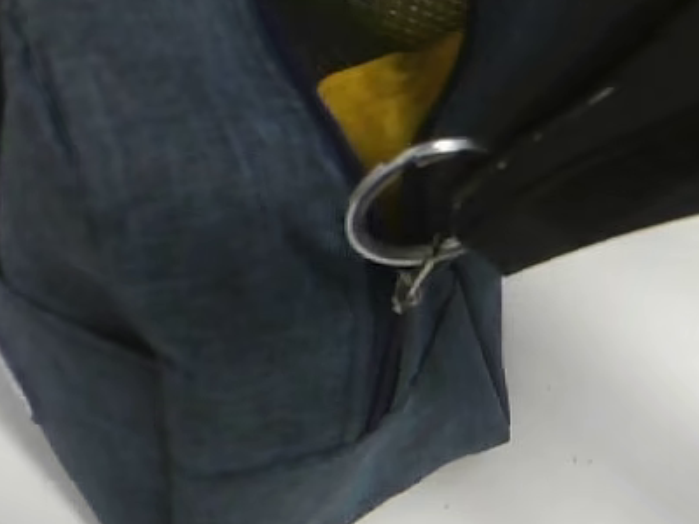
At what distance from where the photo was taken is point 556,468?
295 mm

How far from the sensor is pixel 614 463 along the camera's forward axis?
11.62 inches

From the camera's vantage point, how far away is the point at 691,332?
0.315 metres

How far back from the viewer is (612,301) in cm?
31.9

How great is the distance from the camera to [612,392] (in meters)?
0.306

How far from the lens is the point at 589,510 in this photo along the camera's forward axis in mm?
290

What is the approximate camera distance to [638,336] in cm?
31.4

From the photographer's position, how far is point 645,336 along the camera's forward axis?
1.030 feet

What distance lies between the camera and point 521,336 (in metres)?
0.315
